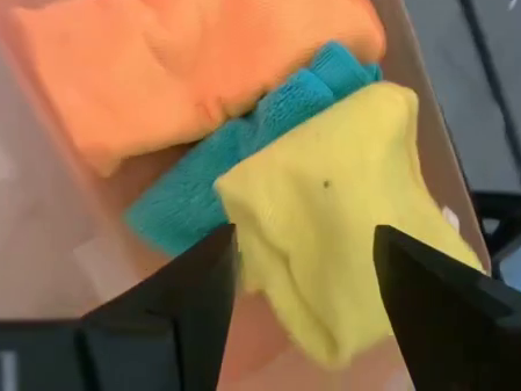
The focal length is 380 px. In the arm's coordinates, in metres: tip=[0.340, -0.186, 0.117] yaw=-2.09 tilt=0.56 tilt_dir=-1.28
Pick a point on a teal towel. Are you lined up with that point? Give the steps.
Teal towel: at (175, 212)
Going straight down, the gripper lands at: (261, 233)
Offset right in the image ≈ -0.025 m
Offset up in the image ≈ 0.006 m
Image right, in the arm's axes = (cos(yaw), sin(yaw)) = (cos(-2.09), sin(-2.09)) = (-0.496, -0.868)
Image up, in the arm's axes = (-sin(yaw), cos(yaw)) = (0.868, -0.496)
Move = offset right × image right + offset up × image up = -0.025 × (-0.496, -0.868) + 0.006 × (0.868, -0.496) = (0.018, 0.019) m
Target = tip + move = (0.340, -0.186) + (0.018, 0.019) = (0.358, -0.167) m
Length of the move = √(0.018² + 0.019²) = 0.026 m
Lined up (within 0.02 m)? 0.026 ≥ 0.02, so no
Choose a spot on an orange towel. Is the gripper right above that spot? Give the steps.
Orange towel: at (159, 58)
Going straight down, the gripper lands at: (261, 233)
Offset right in the image ≈ -0.034 m
Offset up in the image ≈ 0.078 m
Image right, in the arm's axes = (cos(yaw), sin(yaw)) = (cos(-2.09), sin(-2.09)) = (-0.496, -0.868)
Image up, in the arm's axes = (-sin(yaw), cos(yaw)) = (0.868, -0.496)
Move = offset right × image right + offset up × image up = -0.034 × (-0.496, -0.868) + 0.078 × (0.868, -0.496) = (0.085, -0.009) m
Target = tip + move = (0.340, -0.186) + (0.085, -0.009) = (0.425, -0.195) m
Length of the move = √(0.085² + (-0.009)²) = 0.085 m
Lined up (within 0.02 m)? 0.085 ≥ 0.02, so no
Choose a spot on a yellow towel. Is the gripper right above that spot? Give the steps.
Yellow towel: at (330, 183)
Going straight down, the gripper lands at: (261, 233)
Offset right in the image ≈ 0.027 m
Offset up in the image ≈ 0.020 m
Image right, in the arm's axes = (cos(yaw), sin(yaw)) = (cos(-2.09), sin(-2.09)) = (-0.496, -0.868)
Image up, in the arm's axes = (-sin(yaw), cos(yaw)) = (0.868, -0.496)
Move = offset right × image right + offset up × image up = 0.027 × (-0.496, -0.868) + 0.020 × (0.868, -0.496) = (0.004, -0.033) m
Target = tip + move = (0.340, -0.186) + (0.004, -0.033) = (0.344, -0.219) m
Length of the move = √(0.004² + (-0.033)²) = 0.033 m
Lined up (within 0.02 m)? 0.033 ≥ 0.02, so no
